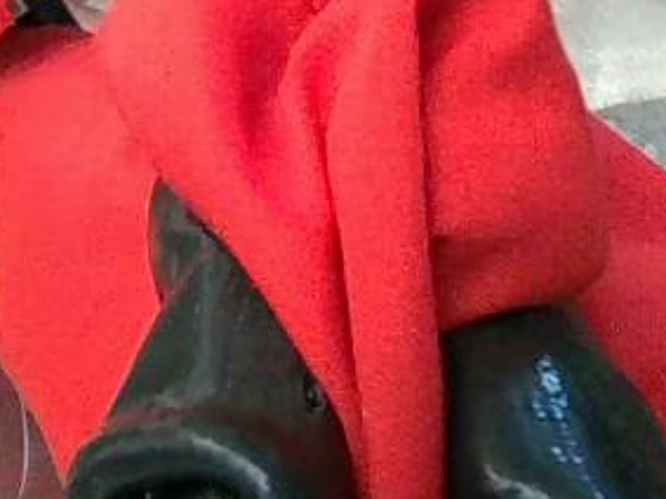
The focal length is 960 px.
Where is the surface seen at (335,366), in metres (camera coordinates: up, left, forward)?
(-0.007, 0.000, 0.063)

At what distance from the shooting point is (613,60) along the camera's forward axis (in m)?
0.98

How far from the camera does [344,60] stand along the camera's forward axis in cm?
7.2

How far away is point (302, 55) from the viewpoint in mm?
75

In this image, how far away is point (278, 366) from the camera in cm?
6.3

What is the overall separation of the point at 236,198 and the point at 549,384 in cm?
2.4

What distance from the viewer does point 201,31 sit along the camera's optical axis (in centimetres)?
7.4

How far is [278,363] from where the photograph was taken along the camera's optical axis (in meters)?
0.06

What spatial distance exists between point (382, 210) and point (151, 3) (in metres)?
0.03

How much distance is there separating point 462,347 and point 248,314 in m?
0.01

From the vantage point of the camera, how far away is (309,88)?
7.4 centimetres

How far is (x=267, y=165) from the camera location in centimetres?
7.0

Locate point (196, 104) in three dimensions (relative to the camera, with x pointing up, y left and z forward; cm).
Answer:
(1.1, 1.1, 7.2)

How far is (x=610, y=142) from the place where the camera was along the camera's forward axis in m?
0.12

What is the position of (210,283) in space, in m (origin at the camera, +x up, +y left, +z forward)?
(-0.002, 0.009, 0.070)
